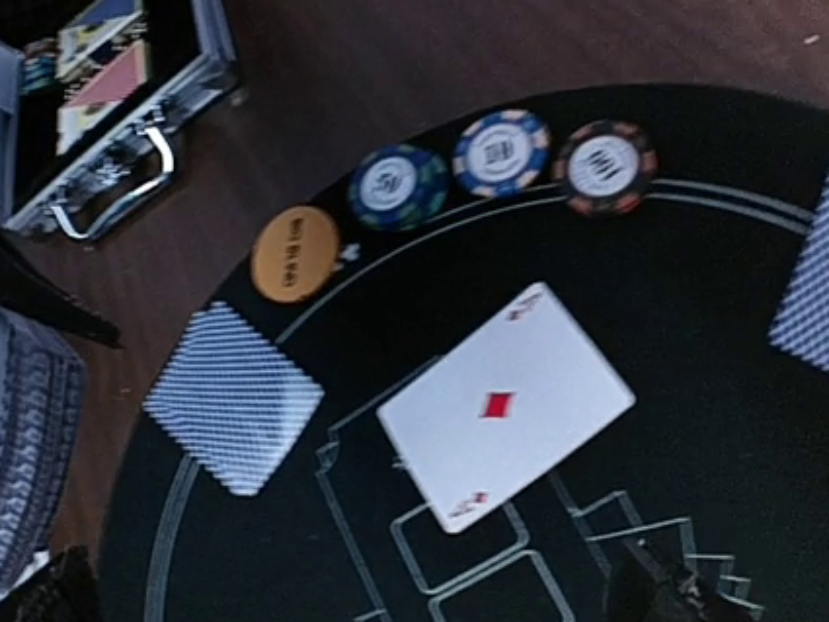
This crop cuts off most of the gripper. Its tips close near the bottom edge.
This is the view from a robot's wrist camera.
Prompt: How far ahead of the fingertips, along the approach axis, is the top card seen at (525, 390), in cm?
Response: 13.4

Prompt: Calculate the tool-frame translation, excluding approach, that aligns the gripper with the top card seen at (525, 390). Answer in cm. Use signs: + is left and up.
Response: [-6.5, -6.1]

